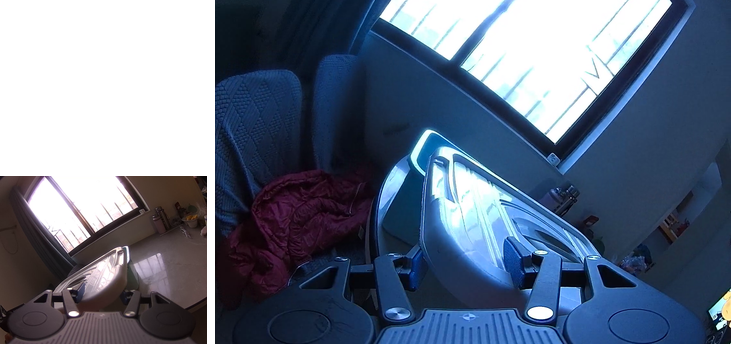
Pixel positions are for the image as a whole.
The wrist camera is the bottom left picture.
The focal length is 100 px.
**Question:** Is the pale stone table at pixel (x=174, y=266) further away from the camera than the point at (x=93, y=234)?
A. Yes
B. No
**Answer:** B

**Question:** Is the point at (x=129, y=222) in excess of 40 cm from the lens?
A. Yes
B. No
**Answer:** A

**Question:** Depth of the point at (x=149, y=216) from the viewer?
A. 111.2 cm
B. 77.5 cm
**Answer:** B

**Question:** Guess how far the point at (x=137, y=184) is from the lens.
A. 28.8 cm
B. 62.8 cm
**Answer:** B

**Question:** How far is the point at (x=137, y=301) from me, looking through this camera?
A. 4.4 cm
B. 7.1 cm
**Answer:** B

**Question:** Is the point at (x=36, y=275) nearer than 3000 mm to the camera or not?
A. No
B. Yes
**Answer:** B

